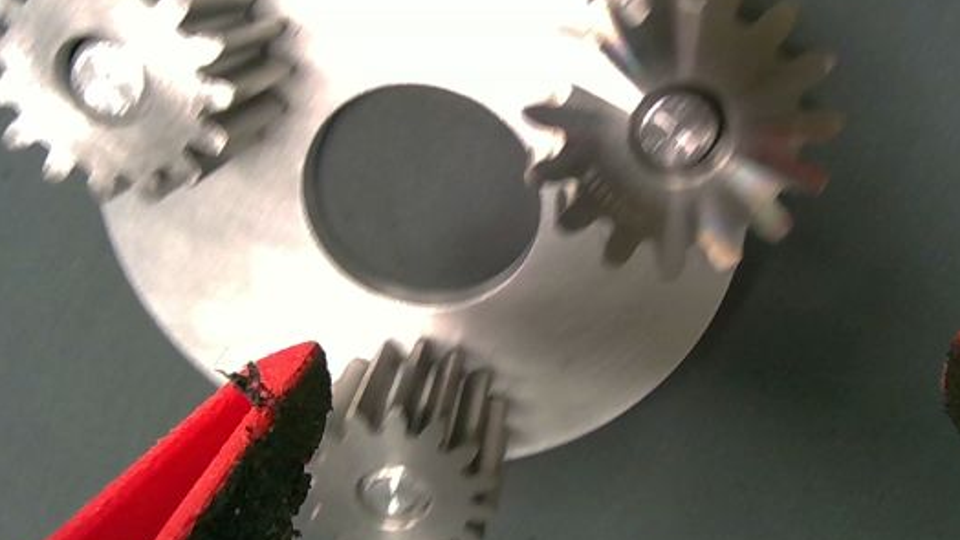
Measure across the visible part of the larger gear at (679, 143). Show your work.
Real size: about 4.3 cm
Edge pixels: (612, 225), (792, 5)
Apparent size = sqrt((792 - 612)^2 + (225 - 5)^2) = 284 px
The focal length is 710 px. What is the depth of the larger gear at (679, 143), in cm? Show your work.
Depth = focal length * real size / apparent size = 710 * 4.3 / 284 = 10.8 cm
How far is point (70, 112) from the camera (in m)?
0.114
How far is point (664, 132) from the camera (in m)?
0.112
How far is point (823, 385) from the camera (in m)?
0.171
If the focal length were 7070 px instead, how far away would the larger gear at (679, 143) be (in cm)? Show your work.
Depth = focal length * real size / apparent size = 7070 * 4.3 / 284 = 107.0 cm
